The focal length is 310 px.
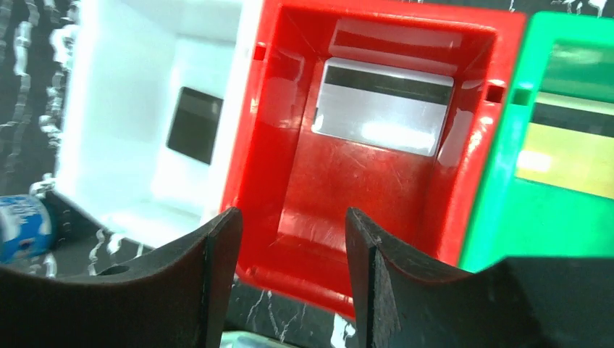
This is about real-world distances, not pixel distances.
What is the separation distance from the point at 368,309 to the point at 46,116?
0.36m

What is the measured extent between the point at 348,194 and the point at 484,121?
11.0cm

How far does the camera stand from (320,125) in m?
0.23

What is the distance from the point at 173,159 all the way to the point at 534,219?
27.2 cm

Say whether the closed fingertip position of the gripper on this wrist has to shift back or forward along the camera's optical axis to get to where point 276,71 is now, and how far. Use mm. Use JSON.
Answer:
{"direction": "forward", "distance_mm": 23}

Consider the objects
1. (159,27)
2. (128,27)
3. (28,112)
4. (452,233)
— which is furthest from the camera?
(28,112)

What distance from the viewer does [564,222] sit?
196 mm

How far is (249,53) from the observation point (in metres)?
0.16

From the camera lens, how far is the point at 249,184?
0.584 ft

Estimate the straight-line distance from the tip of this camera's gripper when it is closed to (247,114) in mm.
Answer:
59

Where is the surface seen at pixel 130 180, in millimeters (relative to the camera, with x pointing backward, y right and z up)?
(-249, -141, -3)

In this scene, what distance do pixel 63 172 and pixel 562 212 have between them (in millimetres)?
322

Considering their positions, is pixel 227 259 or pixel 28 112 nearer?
pixel 227 259

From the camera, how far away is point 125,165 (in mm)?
241

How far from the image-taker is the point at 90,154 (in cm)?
21.2

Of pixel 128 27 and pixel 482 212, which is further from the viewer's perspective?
pixel 128 27

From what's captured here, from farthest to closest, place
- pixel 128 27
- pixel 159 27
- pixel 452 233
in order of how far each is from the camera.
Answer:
pixel 159 27, pixel 128 27, pixel 452 233

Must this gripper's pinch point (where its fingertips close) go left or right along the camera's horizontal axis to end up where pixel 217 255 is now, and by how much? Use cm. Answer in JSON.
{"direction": "left", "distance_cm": 2.3}

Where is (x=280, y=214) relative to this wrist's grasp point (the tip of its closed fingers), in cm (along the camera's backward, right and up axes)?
(-9.1, -1.3, -1.1)

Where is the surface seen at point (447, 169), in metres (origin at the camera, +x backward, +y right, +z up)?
(-0.166, 0.074, 0.004)

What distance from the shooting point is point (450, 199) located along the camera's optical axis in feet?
0.47

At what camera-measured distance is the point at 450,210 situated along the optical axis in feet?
0.47

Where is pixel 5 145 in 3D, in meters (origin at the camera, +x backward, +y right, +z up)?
(-0.323, -0.314, 0.033)

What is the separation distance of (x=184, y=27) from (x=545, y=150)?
26.9cm

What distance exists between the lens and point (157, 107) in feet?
0.84

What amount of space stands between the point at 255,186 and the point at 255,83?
0.06 meters
